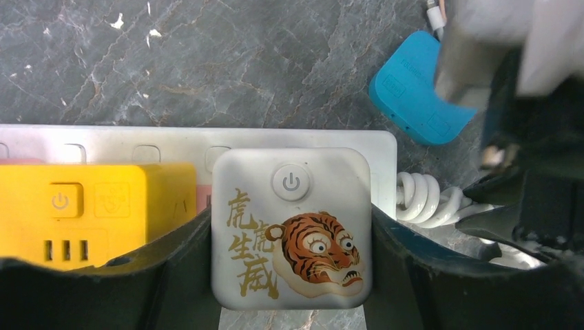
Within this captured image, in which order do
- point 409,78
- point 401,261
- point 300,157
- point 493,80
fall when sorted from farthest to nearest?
point 409,78 → point 300,157 → point 401,261 → point 493,80

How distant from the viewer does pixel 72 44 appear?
0.20 meters

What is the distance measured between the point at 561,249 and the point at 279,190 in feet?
0.26

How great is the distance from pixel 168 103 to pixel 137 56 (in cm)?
3.8

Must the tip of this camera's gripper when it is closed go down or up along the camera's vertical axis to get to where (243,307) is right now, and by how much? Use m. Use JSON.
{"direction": "down", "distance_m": 0.027}

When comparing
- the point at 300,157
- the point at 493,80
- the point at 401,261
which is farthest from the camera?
the point at 300,157

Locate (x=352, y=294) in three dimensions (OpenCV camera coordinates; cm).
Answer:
(1.5, 3.5, 8.0)

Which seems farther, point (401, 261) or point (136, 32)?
point (136, 32)

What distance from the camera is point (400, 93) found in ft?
0.61

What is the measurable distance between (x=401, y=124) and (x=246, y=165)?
0.425 feet

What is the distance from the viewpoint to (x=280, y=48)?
0.657 feet

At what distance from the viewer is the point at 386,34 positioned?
0.20m

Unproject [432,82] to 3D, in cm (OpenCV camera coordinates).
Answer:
(8.6, -5.3, 18.8)

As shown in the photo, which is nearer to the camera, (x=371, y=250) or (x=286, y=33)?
(x=371, y=250)

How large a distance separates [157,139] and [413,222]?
166mm

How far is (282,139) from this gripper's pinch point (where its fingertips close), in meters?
0.05

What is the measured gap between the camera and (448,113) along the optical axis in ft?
0.62

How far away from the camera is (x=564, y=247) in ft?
0.25

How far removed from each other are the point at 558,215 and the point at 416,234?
1.42 inches

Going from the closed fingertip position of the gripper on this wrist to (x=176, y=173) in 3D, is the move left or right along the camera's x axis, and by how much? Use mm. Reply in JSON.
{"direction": "left", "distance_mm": 56}

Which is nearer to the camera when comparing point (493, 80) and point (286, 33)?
point (493, 80)

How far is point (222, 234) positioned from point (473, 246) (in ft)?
0.61

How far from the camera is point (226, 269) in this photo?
0.247ft

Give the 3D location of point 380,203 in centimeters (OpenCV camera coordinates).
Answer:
(5.0, 2.2, 17.8)

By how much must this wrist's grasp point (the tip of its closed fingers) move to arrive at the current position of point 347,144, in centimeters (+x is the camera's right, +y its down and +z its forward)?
(3.3, -3.1, 3.1)

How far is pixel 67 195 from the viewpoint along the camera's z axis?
0.11m

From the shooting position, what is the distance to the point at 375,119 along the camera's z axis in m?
0.20
